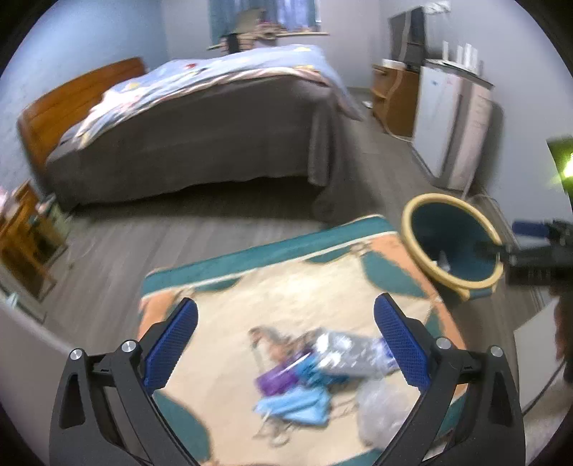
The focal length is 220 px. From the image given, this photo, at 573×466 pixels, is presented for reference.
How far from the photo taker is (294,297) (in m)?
0.34

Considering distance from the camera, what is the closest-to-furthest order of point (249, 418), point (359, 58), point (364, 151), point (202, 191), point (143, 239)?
point (249, 418) → point (143, 239) → point (202, 191) → point (364, 151) → point (359, 58)

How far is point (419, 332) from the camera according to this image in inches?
2.89

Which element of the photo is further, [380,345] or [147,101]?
[147,101]

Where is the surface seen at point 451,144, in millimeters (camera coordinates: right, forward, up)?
(727, 712, 406)

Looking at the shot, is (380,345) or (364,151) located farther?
(364,151)

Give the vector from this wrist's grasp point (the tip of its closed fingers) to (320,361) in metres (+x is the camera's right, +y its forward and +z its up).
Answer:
(0.039, 0.094, -0.110)

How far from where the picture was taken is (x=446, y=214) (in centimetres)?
43.7

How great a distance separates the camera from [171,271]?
1.237 feet

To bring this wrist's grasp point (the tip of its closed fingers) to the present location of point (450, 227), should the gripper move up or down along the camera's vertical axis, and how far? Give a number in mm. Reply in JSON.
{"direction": "up", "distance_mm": 60}

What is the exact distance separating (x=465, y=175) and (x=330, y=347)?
3.529 feet

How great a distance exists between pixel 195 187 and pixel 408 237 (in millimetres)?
964

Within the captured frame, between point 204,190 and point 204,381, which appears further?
point 204,190

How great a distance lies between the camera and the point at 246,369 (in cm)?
26.7

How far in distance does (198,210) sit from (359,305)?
2.538 ft

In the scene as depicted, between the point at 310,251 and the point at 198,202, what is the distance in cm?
70.7

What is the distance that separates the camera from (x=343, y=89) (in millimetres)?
578

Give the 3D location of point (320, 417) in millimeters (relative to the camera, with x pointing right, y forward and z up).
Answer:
(40, 194, -214)

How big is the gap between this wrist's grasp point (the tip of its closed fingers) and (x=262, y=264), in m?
0.25

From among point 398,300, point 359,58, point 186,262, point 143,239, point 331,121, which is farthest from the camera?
point 359,58

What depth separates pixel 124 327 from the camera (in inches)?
21.03

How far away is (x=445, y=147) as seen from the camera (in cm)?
73.6

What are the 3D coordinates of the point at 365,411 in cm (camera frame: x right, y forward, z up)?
(10.3, 20.7, -22.8)

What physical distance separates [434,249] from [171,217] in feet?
3.24

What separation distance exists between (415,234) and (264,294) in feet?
1.26

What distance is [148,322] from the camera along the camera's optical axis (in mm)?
310

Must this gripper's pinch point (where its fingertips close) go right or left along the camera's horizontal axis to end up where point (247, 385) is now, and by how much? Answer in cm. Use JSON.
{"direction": "left", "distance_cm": 5.4}
